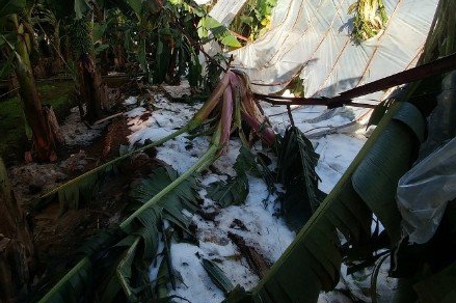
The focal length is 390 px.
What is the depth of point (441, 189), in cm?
149.9
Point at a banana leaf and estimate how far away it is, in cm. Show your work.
Location: (298, 177)
Opposite edges: (294, 126), (301, 226)
Size in the image = sqrt((301 - 294)**2 + (226 - 126)**2) = 100 px
Actual size ~ 78.9 cm
Distance from the camera = focal length * actual size / size in the image = 390 * 78.9 / 100 = 307.7 cm
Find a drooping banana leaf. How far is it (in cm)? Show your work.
Location: (390, 166)
Opposite edges: (376, 215), (408, 103)
Size in the image = sqrt((408 - 376)**2 + (215 - 103)**2) = 116 px
Actual size ~ 55.8 cm
Distance from the camera = focal length * actual size / size in the image = 390 * 55.8 / 116 = 187.6 cm
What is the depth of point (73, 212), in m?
2.909
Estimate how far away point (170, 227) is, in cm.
259.2
